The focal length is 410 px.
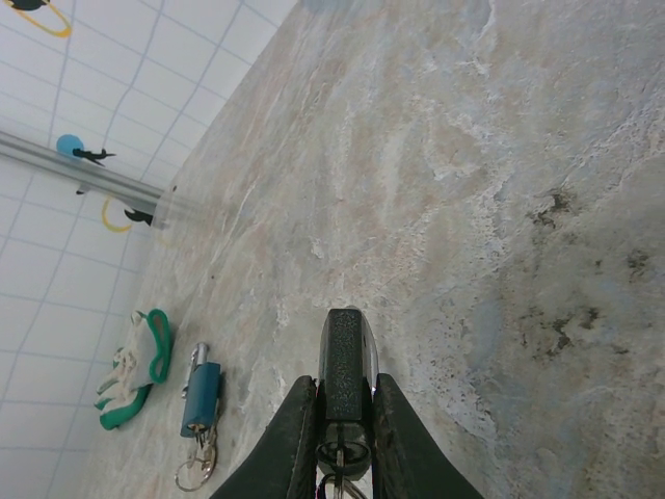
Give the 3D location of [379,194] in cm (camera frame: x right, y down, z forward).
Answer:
(1.9, -2.4, 17.8)

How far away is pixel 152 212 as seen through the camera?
813 mm

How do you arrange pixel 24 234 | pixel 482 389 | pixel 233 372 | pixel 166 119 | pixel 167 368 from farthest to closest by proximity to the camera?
pixel 24 234
pixel 166 119
pixel 167 368
pixel 233 372
pixel 482 389

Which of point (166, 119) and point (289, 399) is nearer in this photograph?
point (289, 399)

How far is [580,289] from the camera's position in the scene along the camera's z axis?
0.320 feet

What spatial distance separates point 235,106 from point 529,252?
431mm

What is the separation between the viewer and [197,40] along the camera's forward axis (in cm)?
48.9

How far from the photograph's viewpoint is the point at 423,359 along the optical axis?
0.430 feet

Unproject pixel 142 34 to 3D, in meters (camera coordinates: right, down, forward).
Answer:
(-0.235, -0.261, 0.488)

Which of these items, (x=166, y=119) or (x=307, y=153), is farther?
(x=166, y=119)

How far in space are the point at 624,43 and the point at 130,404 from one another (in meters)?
0.470

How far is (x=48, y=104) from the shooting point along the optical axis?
0.613 m

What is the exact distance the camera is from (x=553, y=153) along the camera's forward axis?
0.375ft

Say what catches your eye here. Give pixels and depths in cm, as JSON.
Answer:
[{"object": "worktop", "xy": [468, 156], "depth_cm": 14.2}, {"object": "dark padlock", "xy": [343, 343], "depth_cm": 9.1}]

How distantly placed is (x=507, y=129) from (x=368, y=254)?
0.071 metres

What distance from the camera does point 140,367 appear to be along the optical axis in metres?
0.374

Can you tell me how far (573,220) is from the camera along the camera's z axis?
4.10 inches
